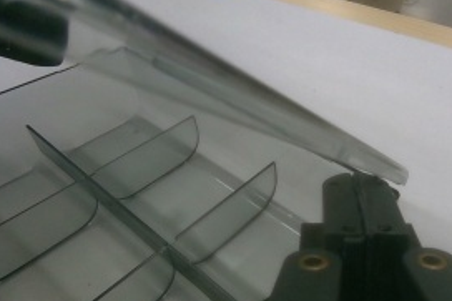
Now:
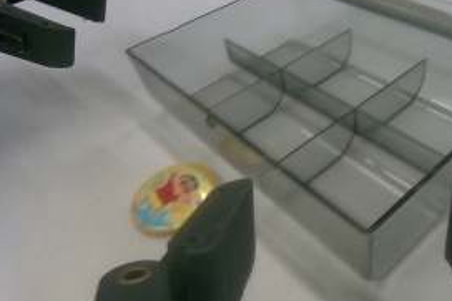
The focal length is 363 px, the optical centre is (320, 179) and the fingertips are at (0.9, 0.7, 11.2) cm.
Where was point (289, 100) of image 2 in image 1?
[106, 212]
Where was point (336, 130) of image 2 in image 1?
[156, 262]
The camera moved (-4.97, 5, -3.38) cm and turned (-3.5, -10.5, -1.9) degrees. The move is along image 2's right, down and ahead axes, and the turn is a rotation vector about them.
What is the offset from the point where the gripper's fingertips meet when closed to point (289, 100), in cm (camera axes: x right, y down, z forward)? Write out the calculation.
In image 1: (106, 212)
Lens distortion: small
With the camera's turn undone = (106, 212) rotated by (3.5, 10.5, 1.9) degrees = (188, 182)
Disparity in x = 188 - 289 = -101 px
Pixels from centre = 188 - 320 = -132 px
Depth = (focal length × move right - pixels from centre × move ahead) / disparity = (363 × (-4.97) - (-132) × (-3.38)) / (-101) = (-1804.11 - 446.16) / (-101) = -2250.27 / (-101) = 22.3 cm
Right of the camera = (x - centre x) × depth / focal length = (289 - 320) × 22.3 / 363 = -1.9 cm
Down from the camera = (y - centre y) × depth / focal length = (100 - 179) × 22.3 / 363 = -4.9 cm
From the fingertips = (right, down, depth) - fingertips = (-1.9, -4.9, 22.3) - (0.9, 0.7, 11.2) = (-2.8, -5.6, 11.1) cm
Between the fingers? no
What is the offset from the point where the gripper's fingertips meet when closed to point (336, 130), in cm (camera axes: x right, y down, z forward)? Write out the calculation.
In image 1: (156, 262)
Lens distortion: small
With the camera's turn undone = (156, 262) rotated by (3.5, 10.5, 1.9) degrees = (230, 231)
Disparity in x = 230 - 336 = -106 px
Pixels from centre = 230 - 320 = -90 px
Depth = (focal length × move right - pixels from centre × move ahead) / disparity = (363 × (-4.97) - (-90) × (-3.38)) / (-106) = (-1804.11 - 304.2) / (-106) = -2108.31 / (-106) = 19.9 cm
Right of the camera = (x - centre x) × depth / focal length = (336 - 320) × 19.9 / 363 = 0.9 cm
Down from the camera = (y - centre y) × depth / focal length = (130 - 179) × 19.9 / 363 = -2.7 cm
From the fingertips = (right, down, depth) - fingertips = (0.9, -2.7, 19.9) - (0.9, 0.7, 11.2) = (0.0, -3.4, 8.7) cm
Between the fingers? no
